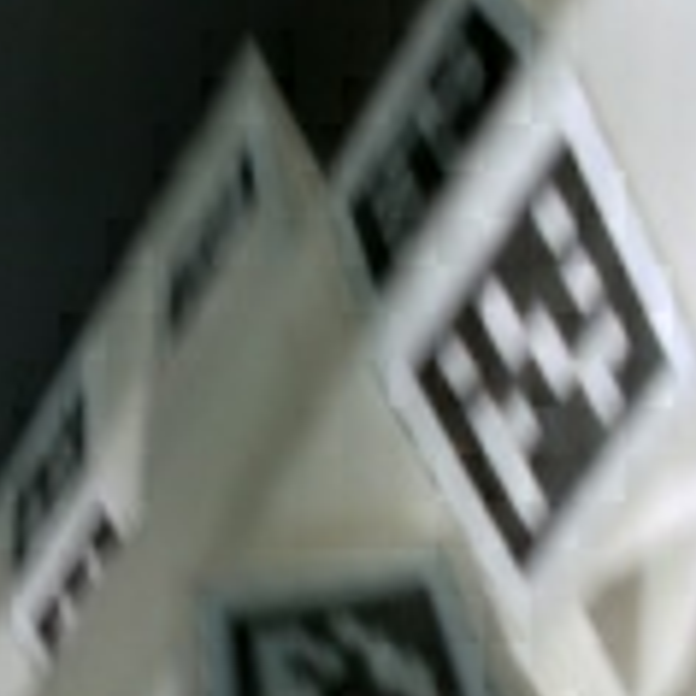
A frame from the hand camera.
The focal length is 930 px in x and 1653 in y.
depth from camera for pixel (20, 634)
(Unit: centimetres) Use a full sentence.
The camera sees pixel (20, 634) at a depth of 16.9 centimetres.
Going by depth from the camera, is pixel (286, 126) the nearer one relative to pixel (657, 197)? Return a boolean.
false
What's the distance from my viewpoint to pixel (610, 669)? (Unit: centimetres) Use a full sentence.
From the viewpoint of this photo, pixel (610, 669) is 12.2 centimetres away.
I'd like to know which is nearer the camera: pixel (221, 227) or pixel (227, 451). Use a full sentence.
Measured from the camera, the closer of pixel (221, 227) and pixel (227, 451) is pixel (227, 451).
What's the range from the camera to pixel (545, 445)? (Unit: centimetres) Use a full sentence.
Looking through the camera, pixel (545, 445) is about 10.2 centimetres away.
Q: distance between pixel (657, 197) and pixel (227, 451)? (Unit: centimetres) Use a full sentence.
Taking depth into account, pixel (657, 197) and pixel (227, 451) are 5.0 centimetres apart.
